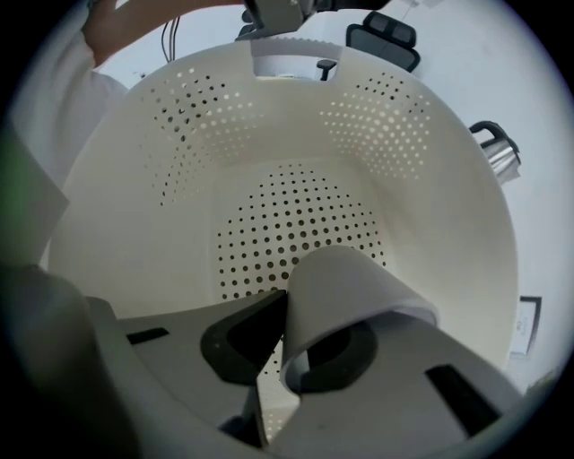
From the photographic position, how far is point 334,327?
2.11 inches

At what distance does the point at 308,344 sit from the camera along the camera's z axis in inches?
2.17

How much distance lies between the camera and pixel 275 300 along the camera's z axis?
0.277 feet

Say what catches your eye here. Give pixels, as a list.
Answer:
- cup (350, 287)
- dotted basket floor (296, 216)

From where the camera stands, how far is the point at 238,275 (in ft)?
0.48
